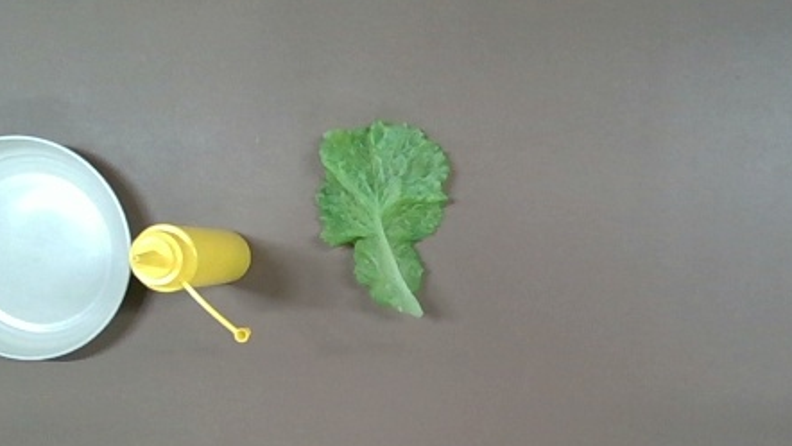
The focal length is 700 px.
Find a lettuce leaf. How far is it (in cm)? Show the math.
Position in the image: (382, 212)
Edge pixels: (375, 302), (387, 122)
Apparent span = √((387 − 375)² + (302 − 122)²) = 180 px
Real span ≈ 15.6 cm
Depth = focal length × real span ÷ apparent span = 700 × 15.6 ÷ 180 = 60.7 cm
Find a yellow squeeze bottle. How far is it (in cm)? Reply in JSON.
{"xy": [194, 257], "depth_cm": 48.9}
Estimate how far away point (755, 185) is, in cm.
59.3
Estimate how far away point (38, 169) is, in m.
0.617
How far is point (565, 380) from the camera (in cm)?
62.1
